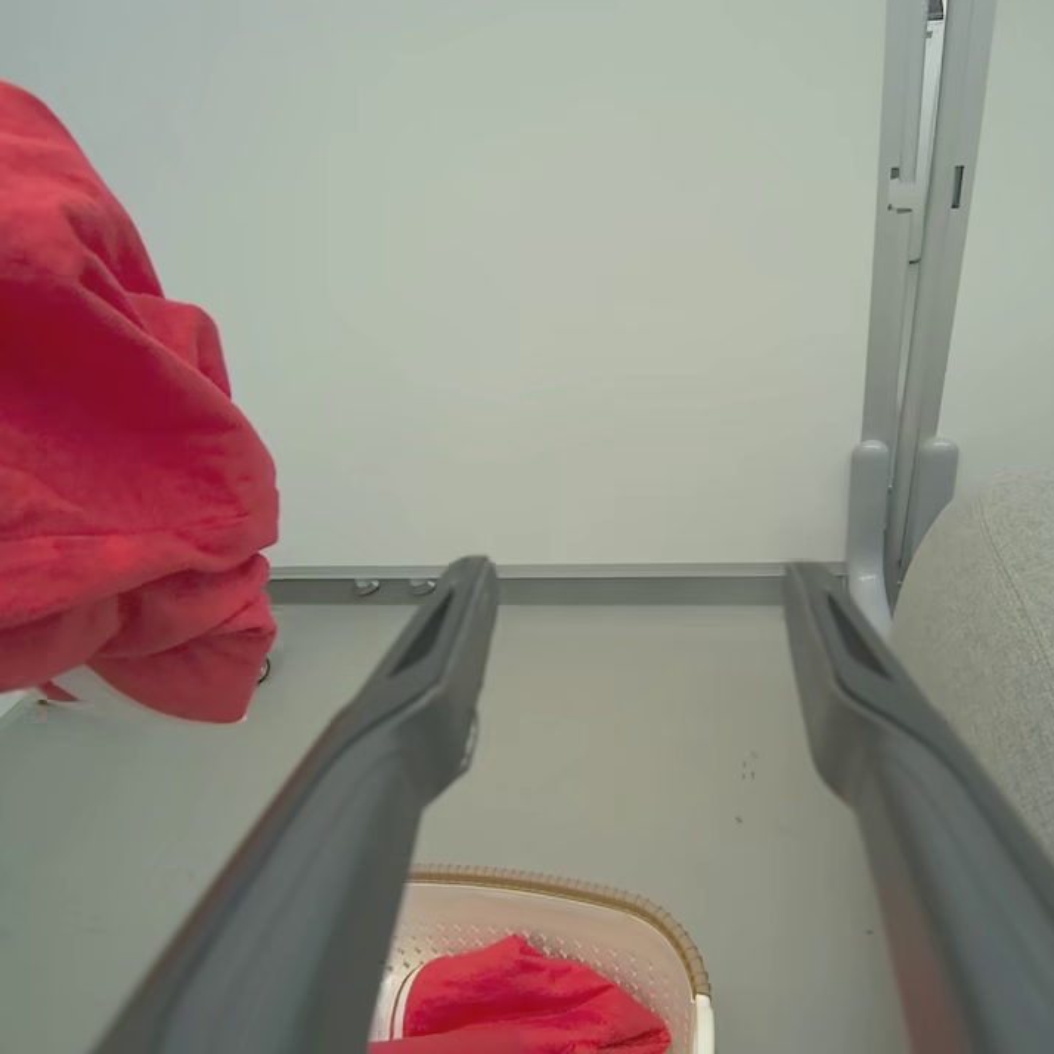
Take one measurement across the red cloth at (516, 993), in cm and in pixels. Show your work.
Real size ≈ 16.6 cm
Endpoints: (415, 980), (652, 1012)
Apparent size = √((652 − 415)² + (1012 − 980)²) = 239 px
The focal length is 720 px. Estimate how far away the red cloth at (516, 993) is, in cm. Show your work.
Distance = focal length × real size ÷ apparent size = 720 × 16.6 ÷ 239 = 50.0 cm
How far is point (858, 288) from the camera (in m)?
0.693
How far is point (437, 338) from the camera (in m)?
0.781
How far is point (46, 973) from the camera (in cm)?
61.1
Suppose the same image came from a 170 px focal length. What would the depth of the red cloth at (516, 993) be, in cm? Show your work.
Distance = focal length × real size ÷ apparent size = 170 × 16.6 ÷ 239 = 11.8 cm
